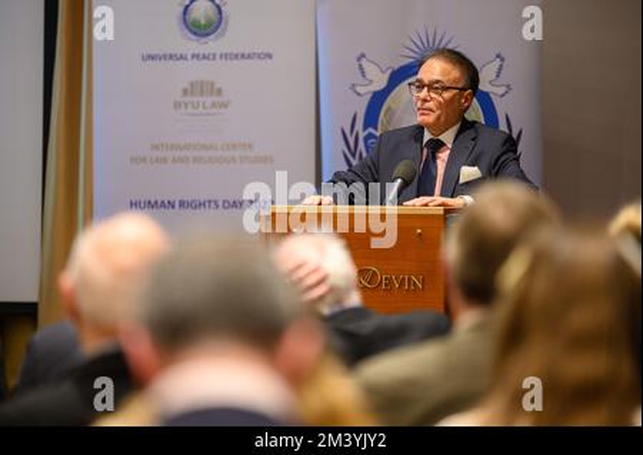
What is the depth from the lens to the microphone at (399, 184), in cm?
919.4
